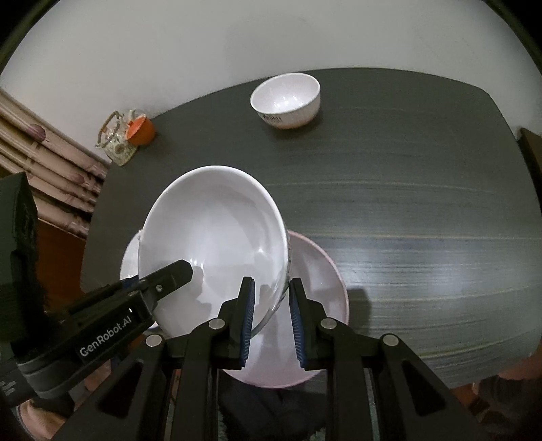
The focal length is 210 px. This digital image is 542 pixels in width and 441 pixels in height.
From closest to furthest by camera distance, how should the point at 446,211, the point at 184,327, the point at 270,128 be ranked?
the point at 184,327, the point at 446,211, the point at 270,128

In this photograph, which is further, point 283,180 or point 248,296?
point 283,180

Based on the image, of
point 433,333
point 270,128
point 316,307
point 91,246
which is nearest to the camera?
point 316,307

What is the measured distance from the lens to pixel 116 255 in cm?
36.8

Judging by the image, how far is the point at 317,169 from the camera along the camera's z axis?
0.268 metres

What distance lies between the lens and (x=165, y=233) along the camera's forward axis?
0.481 feet

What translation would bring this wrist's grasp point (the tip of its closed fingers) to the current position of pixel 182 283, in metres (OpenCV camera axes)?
(-0.065, 0.002, 0.013)

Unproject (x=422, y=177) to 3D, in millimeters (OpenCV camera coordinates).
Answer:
(196, -69, 214)

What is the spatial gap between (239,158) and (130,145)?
385 millimetres

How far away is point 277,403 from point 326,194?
0.268 meters

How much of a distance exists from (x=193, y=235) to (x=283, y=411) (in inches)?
9.06

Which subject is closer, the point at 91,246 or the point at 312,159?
the point at 312,159

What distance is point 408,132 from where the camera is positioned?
0.780 ft

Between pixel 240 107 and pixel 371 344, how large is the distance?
439 millimetres

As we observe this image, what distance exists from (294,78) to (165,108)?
42.0cm

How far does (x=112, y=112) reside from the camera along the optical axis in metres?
0.471

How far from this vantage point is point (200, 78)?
0.393 metres

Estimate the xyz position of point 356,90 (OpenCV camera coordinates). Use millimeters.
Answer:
(156, -254, 294)

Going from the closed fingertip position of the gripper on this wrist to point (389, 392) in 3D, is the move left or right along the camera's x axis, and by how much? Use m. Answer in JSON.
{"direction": "right", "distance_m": 0.037}

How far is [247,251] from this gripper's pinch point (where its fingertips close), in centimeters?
4.2

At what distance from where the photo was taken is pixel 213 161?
0.342 m

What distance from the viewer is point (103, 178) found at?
0.778m

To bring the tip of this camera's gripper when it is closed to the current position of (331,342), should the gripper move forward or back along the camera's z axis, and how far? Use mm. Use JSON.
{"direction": "back", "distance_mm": 60}

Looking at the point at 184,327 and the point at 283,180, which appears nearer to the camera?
the point at 184,327

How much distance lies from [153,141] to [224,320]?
1.818ft

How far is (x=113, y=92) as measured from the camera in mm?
394

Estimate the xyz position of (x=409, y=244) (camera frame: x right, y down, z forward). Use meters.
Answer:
(0.156, 0.015, 0.199)
